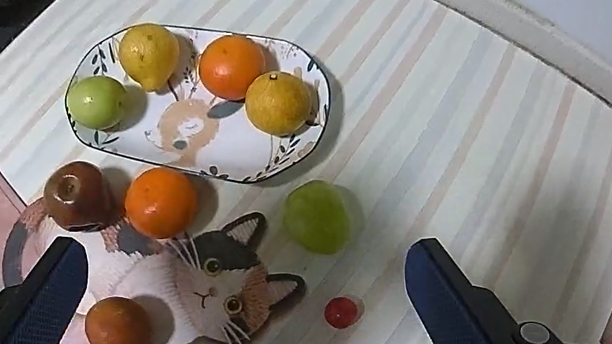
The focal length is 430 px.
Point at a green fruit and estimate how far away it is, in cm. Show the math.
Location: (316, 217)
Edge pixels: (300, 186), (333, 253)
Span in pixels = √((333 − 300)² + (253 − 186)²) = 75 px
Physical span ≈ 6.0 cm
Distance = focal length × physical span / span in pixels = 430 × 6.0 / 75 = 34.4 cm
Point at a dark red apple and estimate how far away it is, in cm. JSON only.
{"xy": [74, 196], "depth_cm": 35.6}
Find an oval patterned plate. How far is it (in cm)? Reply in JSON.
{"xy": [143, 149], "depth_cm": 41.3}
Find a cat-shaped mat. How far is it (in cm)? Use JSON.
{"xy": [220, 289], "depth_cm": 35.4}
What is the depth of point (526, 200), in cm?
34.5
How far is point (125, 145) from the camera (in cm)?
41.7
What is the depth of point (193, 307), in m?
0.349
